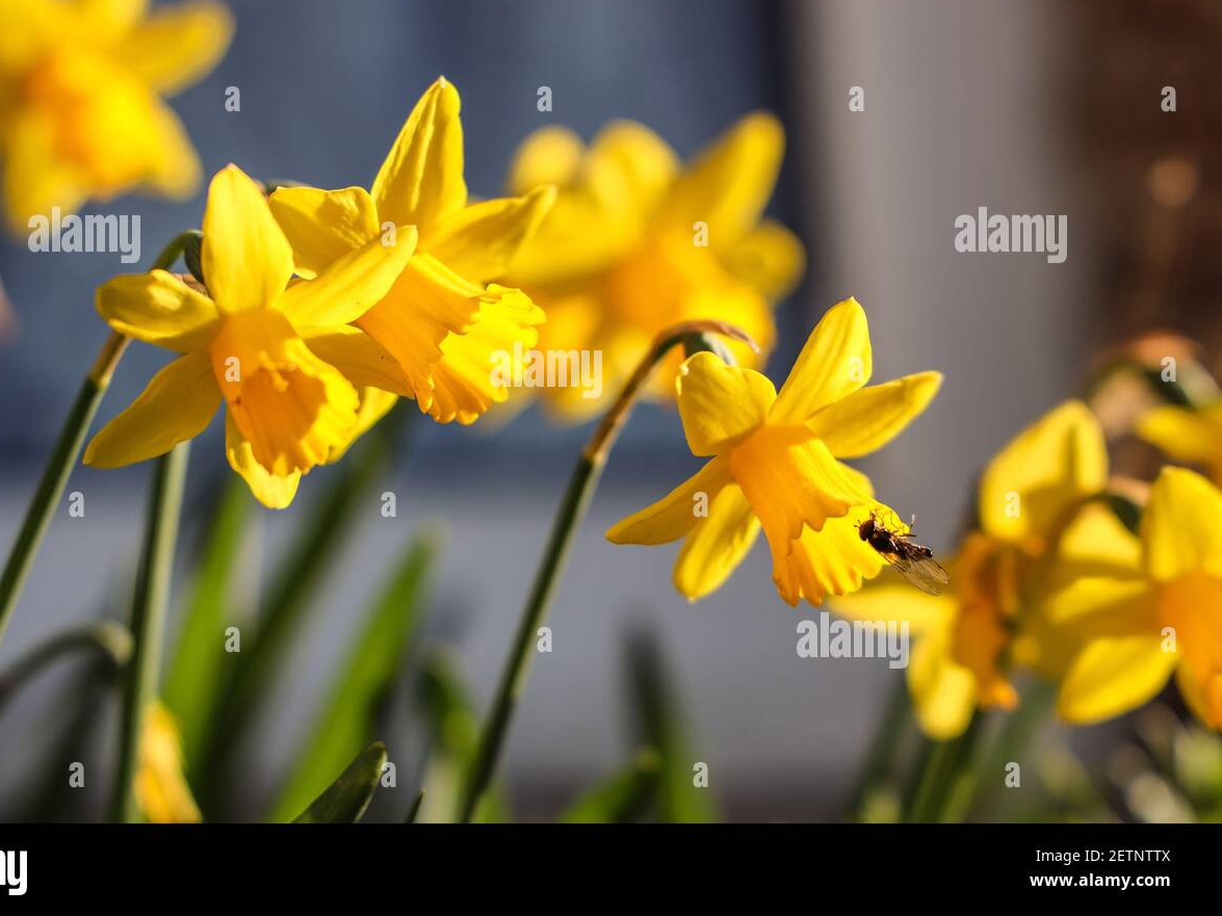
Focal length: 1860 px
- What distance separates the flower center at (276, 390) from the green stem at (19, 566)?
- 5.4 cm
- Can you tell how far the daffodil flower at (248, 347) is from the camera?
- 29.2 cm
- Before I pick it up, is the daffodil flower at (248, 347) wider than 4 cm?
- yes
